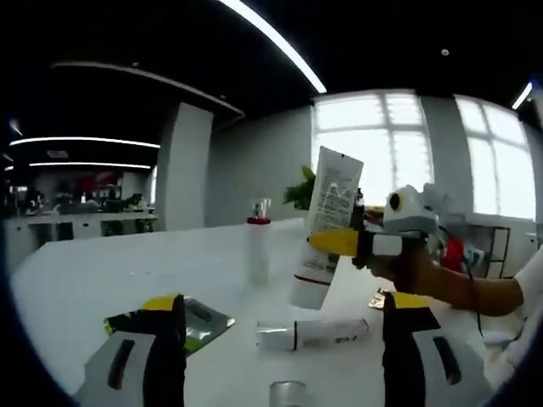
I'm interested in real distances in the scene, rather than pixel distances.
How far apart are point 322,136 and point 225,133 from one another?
2.219 meters

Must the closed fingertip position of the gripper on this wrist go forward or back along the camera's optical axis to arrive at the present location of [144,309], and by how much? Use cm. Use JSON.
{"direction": "back", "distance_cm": 5.8}

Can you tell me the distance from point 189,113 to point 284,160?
1.784m

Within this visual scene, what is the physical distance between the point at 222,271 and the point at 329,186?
12.54 inches

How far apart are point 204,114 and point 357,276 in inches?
126.44

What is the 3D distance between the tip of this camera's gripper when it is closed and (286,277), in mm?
264

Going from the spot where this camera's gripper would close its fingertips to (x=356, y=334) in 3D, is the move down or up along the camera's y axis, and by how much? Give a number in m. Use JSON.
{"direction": "down", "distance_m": 0.082}

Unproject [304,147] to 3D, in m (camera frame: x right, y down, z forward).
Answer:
(0.356, -0.988, 2.538)

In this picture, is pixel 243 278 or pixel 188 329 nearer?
pixel 188 329

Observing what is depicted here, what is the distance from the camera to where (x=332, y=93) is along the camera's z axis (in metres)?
2.241

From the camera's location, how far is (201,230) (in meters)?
0.963

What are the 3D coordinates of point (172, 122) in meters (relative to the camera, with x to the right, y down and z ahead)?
(-1.732, -1.466, 2.245)

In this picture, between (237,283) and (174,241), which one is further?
(174,241)

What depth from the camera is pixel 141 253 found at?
17.01 inches

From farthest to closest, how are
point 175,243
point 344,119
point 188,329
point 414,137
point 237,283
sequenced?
point 344,119, point 414,137, point 175,243, point 237,283, point 188,329

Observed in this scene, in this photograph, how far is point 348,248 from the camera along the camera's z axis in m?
0.157

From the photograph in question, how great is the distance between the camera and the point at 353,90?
207.9 centimetres

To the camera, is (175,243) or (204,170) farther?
(204,170)

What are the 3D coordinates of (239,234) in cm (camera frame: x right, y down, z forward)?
(-20.9, 10.8, 91.1)

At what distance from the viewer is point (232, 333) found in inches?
7.06

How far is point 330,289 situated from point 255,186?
282.3cm

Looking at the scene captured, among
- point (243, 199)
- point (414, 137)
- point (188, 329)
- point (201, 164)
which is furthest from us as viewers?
point (243, 199)

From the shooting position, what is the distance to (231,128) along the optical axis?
3.416m

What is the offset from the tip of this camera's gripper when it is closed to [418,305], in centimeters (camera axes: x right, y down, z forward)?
(7.8, 0.0, -5.8)

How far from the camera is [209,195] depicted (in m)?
3.758

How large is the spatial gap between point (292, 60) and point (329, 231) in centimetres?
211.0

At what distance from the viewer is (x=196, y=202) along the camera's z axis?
8.668ft
